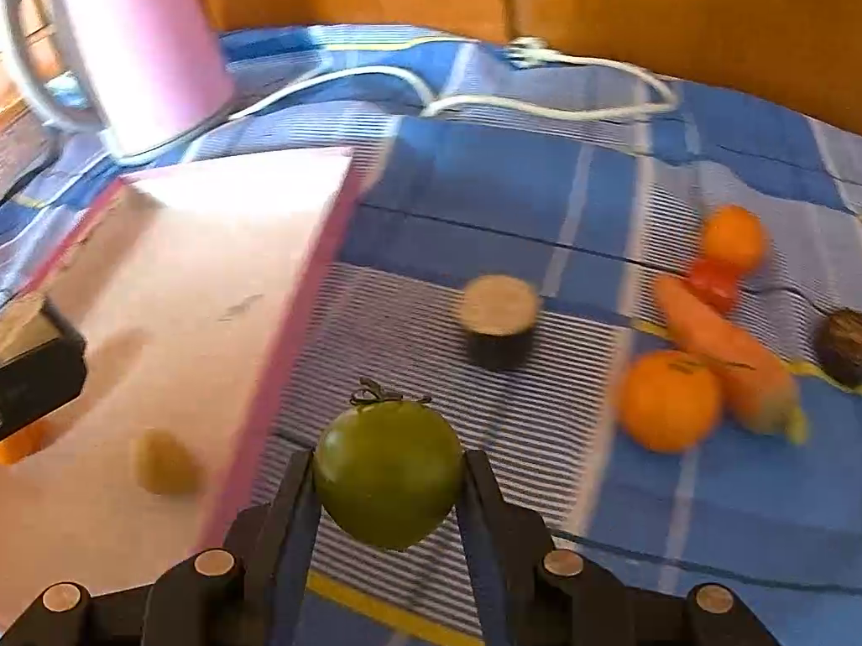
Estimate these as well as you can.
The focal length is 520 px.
[request] In a depth map from this camera where larger values mean farther, would the green fruit at column 390, row 458 have a larger value than the carrot at column 759, row 386?
[reply] no
[request] To group a napkin with the carrot at column 759, row 386, which side of the photo, right or left, should it be placed on?
[reply] right
[request] If the camera may only move in a straight line, which of the carrot at column 759, row 386 or the green fruit at column 390, row 458 is the shorter trip to bump?
[reply] the green fruit
[request] If the pink kettle at column 134, row 38 slid steadily rightward across the picture while the carrot at column 759, row 386 stayed put, would their side-to-side gap shrink at first?
[reply] yes
[request] Should a centred tool travel away from or towards the right side of the frame to grab the pink kettle at column 134, row 38?
[reply] away from
[request] A curtain is raised over the photo from its bottom edge. Which of the green fruit at column 390, row 458 or the pink kettle at column 134, row 38 gets covered first?
[reply] the green fruit
